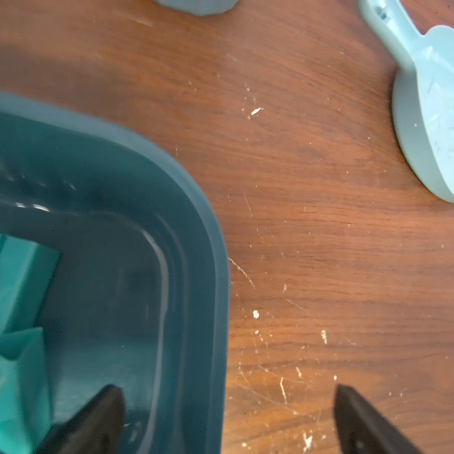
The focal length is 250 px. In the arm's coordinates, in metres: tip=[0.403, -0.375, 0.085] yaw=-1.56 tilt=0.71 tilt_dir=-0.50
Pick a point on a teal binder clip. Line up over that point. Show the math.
Teal binder clip: pixel (21, 262)
Where the gripper would land: (186, 349)
Error right in the image ≈ -0.078 m
Error up in the image ≈ 0.045 m
Image right, in the arm's axes = (cos(yaw), sin(yaw)) = (cos(-1.56), sin(-1.56)) = (0.011, -1.000)
Image up, in the arm's axes = (-sin(yaw), cos(yaw)) = (1.000, 0.011)
Move = error right × image right + error up × image up = -0.078 × (0.011, -1.000) + 0.045 × (1.000, 0.011) = (0.044, 0.078) m
New position = tip + move = (0.403, -0.375) + (0.044, 0.078) = (0.447, -0.297) m
Length of the move = √(0.044² + 0.078²) = 0.090 m
Already lined up (within 0.02 m)? 0.090 ≥ 0.02, so no
